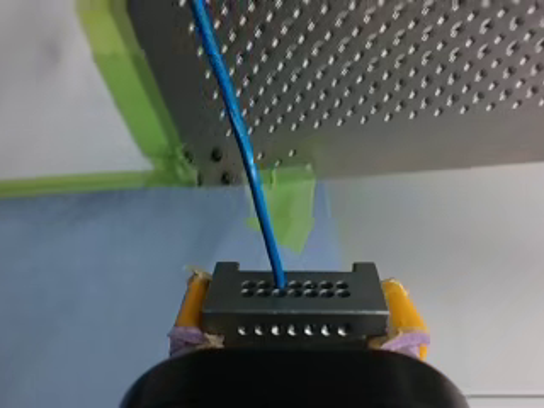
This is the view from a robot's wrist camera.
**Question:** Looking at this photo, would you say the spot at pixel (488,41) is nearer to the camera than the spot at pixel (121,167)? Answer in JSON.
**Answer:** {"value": true}

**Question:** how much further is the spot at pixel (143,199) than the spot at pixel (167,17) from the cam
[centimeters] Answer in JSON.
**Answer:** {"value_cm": 19.7}

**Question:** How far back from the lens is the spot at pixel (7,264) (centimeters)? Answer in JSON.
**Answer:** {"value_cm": 68.4}

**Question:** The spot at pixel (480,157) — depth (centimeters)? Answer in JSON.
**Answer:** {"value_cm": 45.2}

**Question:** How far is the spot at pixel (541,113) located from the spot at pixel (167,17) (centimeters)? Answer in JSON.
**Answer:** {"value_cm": 30.3}

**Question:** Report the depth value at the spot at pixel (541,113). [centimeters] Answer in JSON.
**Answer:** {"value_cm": 41.1}

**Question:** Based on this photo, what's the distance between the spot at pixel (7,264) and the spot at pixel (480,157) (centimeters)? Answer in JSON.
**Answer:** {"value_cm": 59.2}

